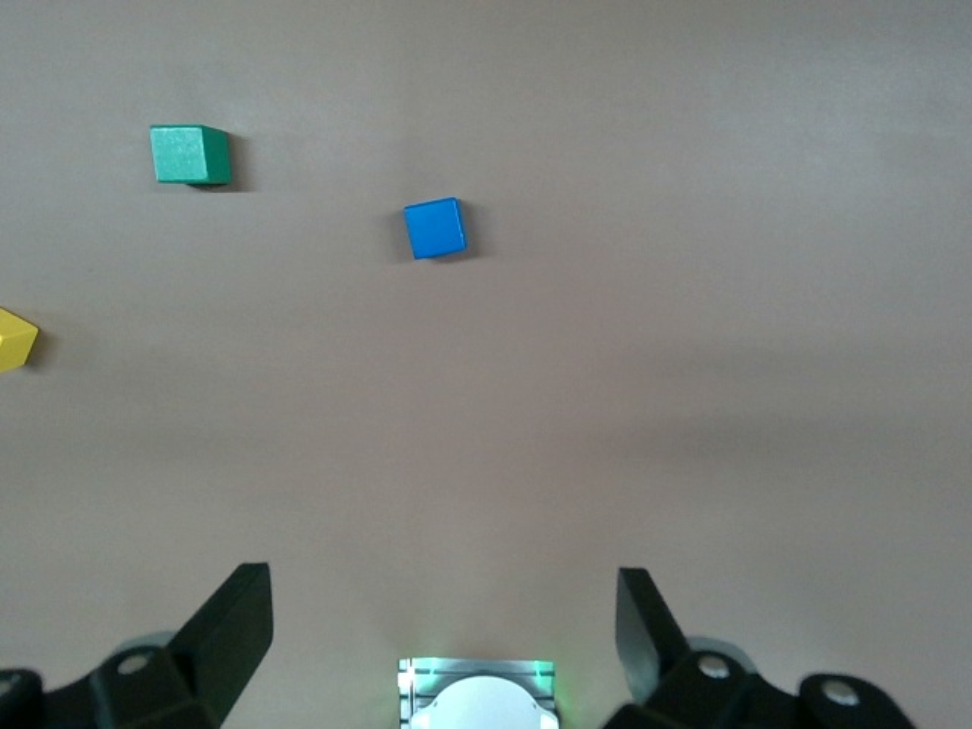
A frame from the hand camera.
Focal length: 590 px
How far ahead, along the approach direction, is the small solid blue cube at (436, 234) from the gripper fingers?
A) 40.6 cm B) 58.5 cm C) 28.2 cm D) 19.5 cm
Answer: A
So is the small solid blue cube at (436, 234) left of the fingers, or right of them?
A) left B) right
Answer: A
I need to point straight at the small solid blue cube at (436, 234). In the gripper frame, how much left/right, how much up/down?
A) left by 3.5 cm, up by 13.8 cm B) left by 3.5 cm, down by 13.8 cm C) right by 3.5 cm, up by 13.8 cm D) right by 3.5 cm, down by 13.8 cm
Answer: A
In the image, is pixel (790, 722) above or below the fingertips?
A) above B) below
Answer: B
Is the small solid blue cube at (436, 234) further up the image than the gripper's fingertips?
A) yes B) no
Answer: A
